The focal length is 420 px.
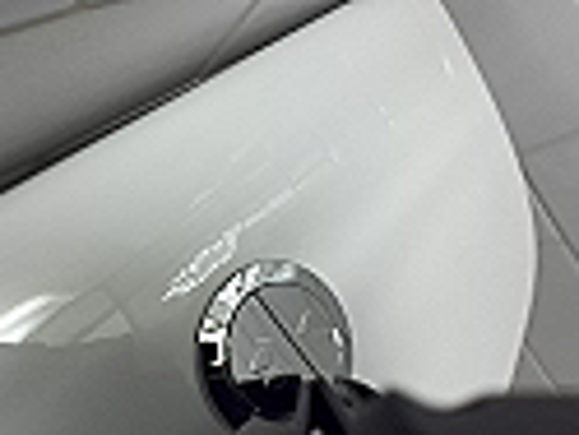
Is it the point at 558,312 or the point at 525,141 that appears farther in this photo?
the point at 558,312

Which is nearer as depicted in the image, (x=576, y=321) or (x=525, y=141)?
(x=525, y=141)

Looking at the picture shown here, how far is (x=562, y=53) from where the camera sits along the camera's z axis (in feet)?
0.906

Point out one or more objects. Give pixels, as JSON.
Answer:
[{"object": "round flush button", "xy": [266, 340]}, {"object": "tank cover", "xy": [354, 173]}]

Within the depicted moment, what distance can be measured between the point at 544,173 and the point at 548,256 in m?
0.076

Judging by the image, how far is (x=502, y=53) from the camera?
295 millimetres

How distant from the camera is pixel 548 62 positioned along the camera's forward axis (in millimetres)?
283

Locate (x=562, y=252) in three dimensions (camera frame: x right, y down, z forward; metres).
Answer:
(0.212, 0.027, 0.344)

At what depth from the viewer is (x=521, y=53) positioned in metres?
0.289

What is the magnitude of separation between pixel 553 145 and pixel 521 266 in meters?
0.121

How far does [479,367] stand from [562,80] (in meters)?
0.202

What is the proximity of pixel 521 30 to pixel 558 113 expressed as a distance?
0.060m

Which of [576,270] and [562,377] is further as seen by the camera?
[562,377]

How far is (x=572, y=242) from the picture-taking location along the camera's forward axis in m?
0.336

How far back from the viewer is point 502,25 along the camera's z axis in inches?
11.29

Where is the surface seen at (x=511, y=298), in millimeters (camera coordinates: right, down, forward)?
(111, 41, 219)

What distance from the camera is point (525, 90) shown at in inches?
11.76

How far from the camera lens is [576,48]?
271 millimetres
